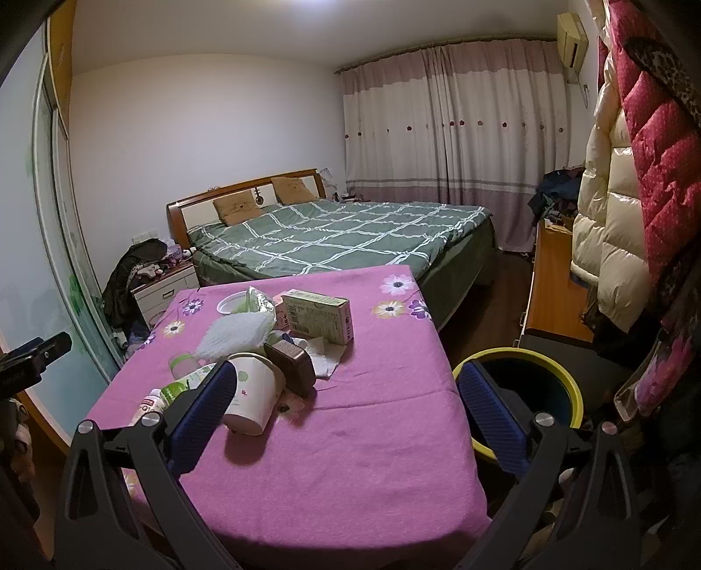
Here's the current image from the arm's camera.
Question: Tell me the distance between the camera and the surface at 359,318. [meters] Answer in a sentence.
Answer: I'd estimate 0.49 metres.

Question: Give me the depth of the surface at 458,194. [meters] Tell me briefly.
Answer: Approximately 2.78 metres.

Question: What's the z-distance of the surface at 408,273 from the camera (meters)? Answer in a sentence.
Answer: It's 0.60 metres away.

